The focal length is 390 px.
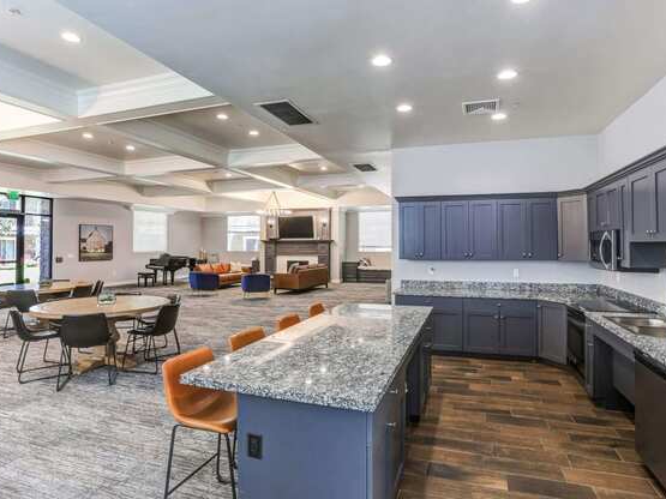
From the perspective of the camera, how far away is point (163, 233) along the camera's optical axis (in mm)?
15651

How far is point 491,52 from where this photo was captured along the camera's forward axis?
2.83m

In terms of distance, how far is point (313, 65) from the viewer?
3129 mm

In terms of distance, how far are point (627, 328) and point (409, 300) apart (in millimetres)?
2597

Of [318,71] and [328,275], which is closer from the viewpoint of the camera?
[318,71]

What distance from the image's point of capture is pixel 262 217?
629 inches

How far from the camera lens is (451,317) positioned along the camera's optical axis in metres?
5.00

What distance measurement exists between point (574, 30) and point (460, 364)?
369cm

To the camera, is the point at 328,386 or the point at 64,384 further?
the point at 64,384

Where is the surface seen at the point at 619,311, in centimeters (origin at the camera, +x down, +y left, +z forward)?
(61, -282, 363)

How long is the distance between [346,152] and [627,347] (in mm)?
4479

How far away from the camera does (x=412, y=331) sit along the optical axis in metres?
2.67

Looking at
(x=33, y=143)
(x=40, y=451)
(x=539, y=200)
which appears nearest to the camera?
(x=40, y=451)

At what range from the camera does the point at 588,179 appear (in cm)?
492

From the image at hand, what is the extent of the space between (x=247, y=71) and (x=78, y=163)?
267 inches

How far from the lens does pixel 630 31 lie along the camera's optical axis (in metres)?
2.50

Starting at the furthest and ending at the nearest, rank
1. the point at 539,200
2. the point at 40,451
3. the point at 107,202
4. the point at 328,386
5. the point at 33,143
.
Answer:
the point at 107,202 → the point at 33,143 → the point at 539,200 → the point at 40,451 → the point at 328,386

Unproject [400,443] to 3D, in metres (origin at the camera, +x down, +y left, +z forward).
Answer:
(1.13, -0.39, 2.22)

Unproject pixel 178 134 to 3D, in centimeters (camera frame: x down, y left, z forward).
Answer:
(-197, 264, 679)

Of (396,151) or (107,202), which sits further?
(107,202)

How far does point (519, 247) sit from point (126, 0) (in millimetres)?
4800

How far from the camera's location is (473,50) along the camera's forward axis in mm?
2824

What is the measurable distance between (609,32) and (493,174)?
2880 millimetres
